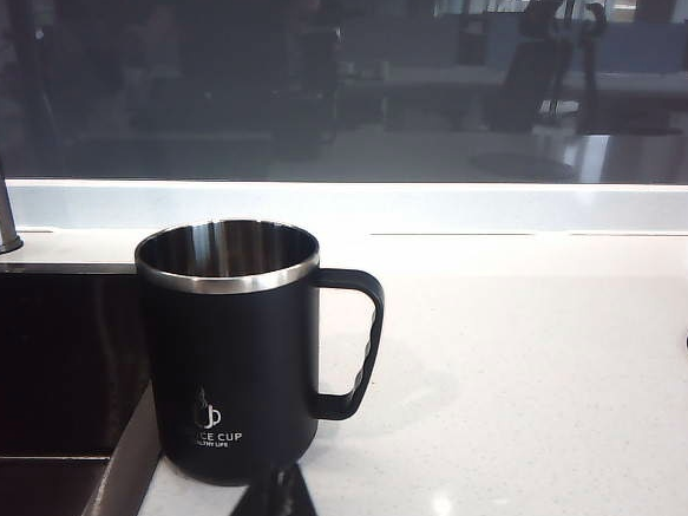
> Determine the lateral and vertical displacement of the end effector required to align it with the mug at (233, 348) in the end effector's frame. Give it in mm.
The gripper should go 35 millimetres to the left and 60 millimetres down.
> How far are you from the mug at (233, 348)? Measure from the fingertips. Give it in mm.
It measures 132 millimetres.
